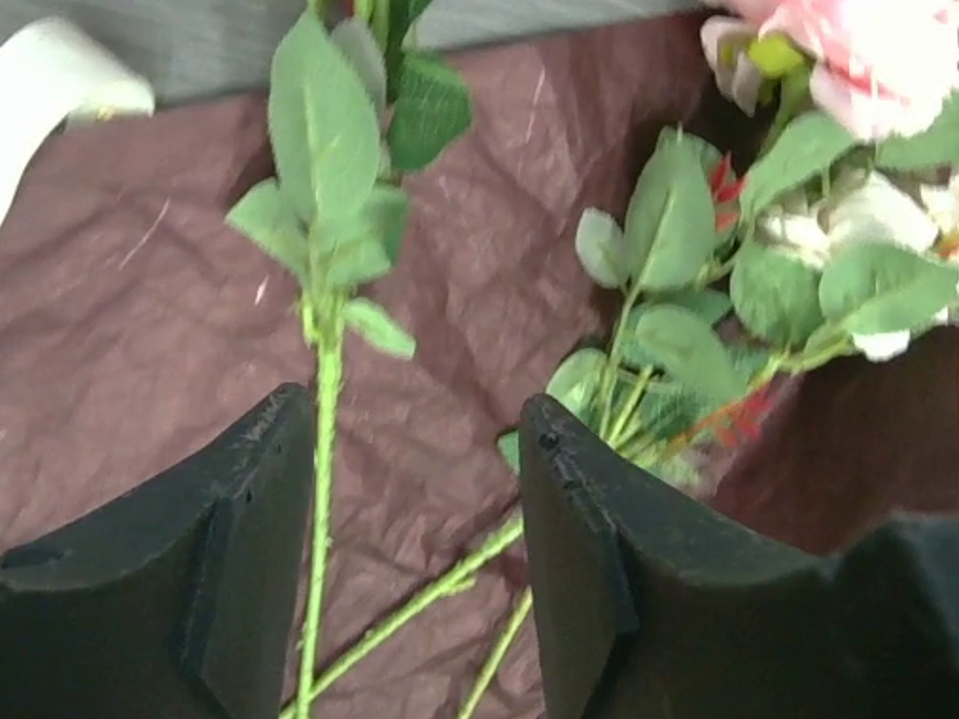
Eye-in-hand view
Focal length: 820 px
[request] Which side of the cream ribbon at x=50, y=80 is the flower stem at x=328, y=316 on, left or right?
a: left
b: right
[reply] b: right
[request] Suppose you stand behind the camera facing the same way. Which shoulder, right or left, is the cream ribbon at x=50, y=80 closer to?
a: right
b: left
[reply] b: left
